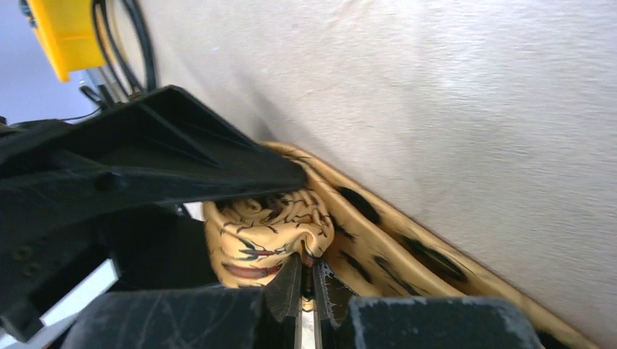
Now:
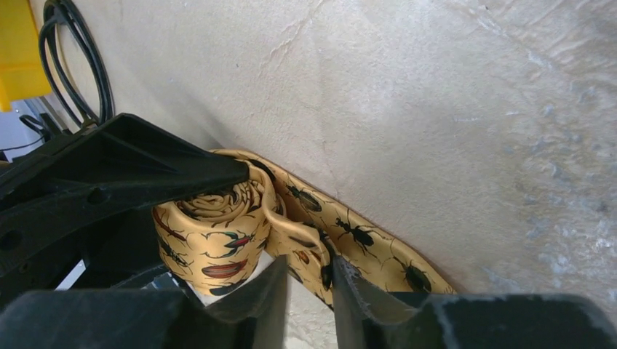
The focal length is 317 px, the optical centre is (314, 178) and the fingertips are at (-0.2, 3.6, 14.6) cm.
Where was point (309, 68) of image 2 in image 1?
[402, 26]
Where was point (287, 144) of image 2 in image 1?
[354, 136]
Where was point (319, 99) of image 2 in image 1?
[414, 73]
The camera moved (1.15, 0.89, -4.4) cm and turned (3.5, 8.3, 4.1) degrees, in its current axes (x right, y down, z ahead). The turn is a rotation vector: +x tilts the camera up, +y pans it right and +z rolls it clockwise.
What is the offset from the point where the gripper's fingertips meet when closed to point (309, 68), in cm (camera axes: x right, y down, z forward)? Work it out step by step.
In image 1: (402, 26)
Lens distortion: small
With the camera's turn undone = (402, 26) rotated by (-3.5, -8.3, -4.1) degrees = (343, 49)
Parallax in x = 343 - 309 = 34 px
Pixels from centre = 343 - 314 = 29 px
Depth = (focal length * move right - pixels from centre * move ahead) / parallax = (317 * 1.15 - 29 * (-4.4)) / 34 = (364.55 - (-127.6)) / 34 = 492.15 / 34 = 14.5 cm
Right of the camera = (x - centre x) * depth / focal length = (309 - 314) * 14.5 / 317 = -0.2 cm
Down from the camera = (y - centre y) * depth / focal length = (68 - 178) * 14.5 / 317 = -5.0 cm
Offset = (right, down, depth) - fingertips = (-0.2, -5.0, 14.5) - (-0.2, 3.6, 14.6) = (0.0, -8.6, -0.1) cm
Between the fingers? no
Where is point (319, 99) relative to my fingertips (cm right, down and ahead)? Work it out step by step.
In image 1: (414, 73)
Lens distortion: small
With the camera's turn undone = (414, 73) rotated by (-3.5, -8.3, -4.1) degrees = (357, 92)
Parallax in x = 357 - 319 = 38 px
Pixels from centre = 357 - 314 = 43 px
Depth = (focal length * move right - pixels from centre * move ahead) / parallax = (317 * 1.15 - 43 * (-4.4)) / 38 = (364.55 - (-189.2)) / 38 = 553.75 / 38 = 14.6 cm
Right of the camera = (x - centre x) * depth / focal length = (319 - 314) * 14.6 / 317 = 0.2 cm
Down from the camera = (y - centre y) * depth / focal length = (99 - 178) * 14.6 / 317 = -3.6 cm
Offset = (right, down, depth) - fingertips = (0.2, -3.6, 14.6) - (-0.2, 3.6, 14.6) = (0.4, -7.2, 0.0) cm
Between the fingers? no
